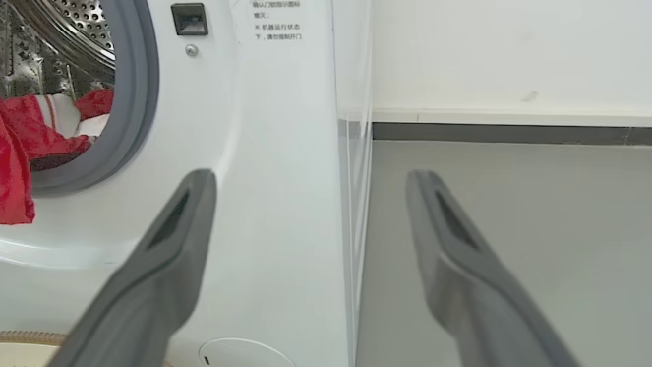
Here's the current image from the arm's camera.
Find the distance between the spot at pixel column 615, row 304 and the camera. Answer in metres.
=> Maybe 0.689 metres.
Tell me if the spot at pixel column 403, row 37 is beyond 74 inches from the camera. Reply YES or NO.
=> NO
